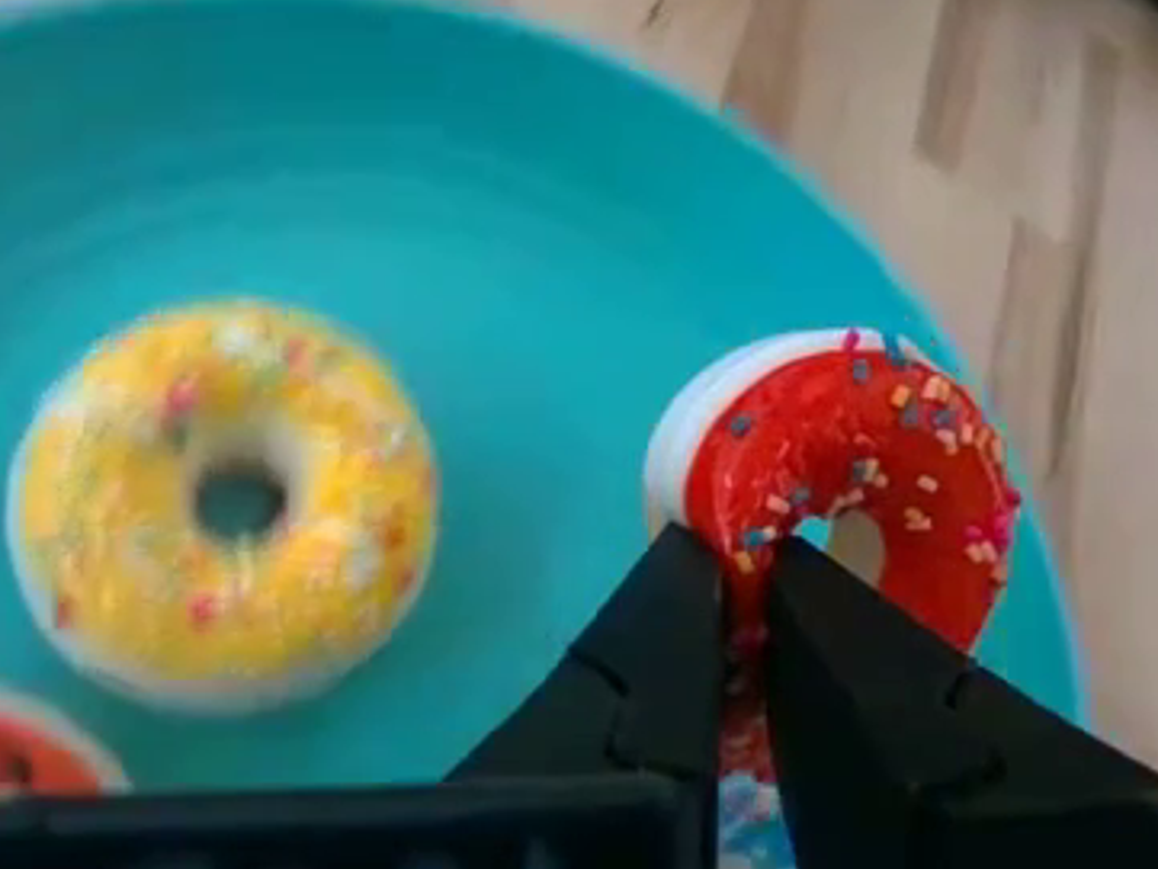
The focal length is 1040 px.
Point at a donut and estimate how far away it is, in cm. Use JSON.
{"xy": [210, 620], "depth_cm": 11.7}
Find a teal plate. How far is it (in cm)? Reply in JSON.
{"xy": [332, 145], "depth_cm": 15.6}
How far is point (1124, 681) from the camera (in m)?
0.20
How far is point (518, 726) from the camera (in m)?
0.07
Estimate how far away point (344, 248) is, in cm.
15.5
